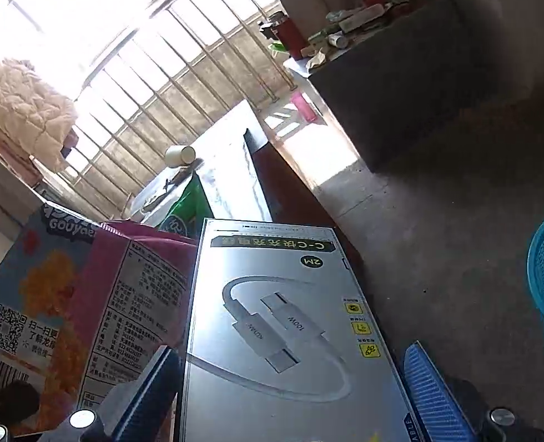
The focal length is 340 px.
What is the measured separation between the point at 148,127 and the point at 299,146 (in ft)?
4.16

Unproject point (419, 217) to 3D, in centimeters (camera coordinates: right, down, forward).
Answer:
(40.7, -1.7, 88.6)

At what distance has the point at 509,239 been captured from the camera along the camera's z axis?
0.66m

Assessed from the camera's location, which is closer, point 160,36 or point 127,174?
point 160,36

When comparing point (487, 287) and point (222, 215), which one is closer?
point (222, 215)

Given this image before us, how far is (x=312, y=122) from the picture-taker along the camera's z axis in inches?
67.14

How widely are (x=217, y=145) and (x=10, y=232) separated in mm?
1147

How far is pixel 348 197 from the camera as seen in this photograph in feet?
3.73

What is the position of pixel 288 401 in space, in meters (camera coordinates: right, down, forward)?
(0.005, 0.056, 0.096)

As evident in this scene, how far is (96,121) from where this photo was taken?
2185mm

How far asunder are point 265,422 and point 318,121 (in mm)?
1686

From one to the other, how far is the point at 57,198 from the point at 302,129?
1473 millimetres

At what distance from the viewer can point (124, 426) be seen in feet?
0.23

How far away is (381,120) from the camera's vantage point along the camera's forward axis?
3.374 ft

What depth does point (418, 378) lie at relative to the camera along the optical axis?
9.5 cm

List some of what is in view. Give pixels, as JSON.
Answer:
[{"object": "silver cable box", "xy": [287, 383]}]

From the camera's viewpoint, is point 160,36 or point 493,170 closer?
point 493,170

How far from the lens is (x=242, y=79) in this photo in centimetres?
220.5
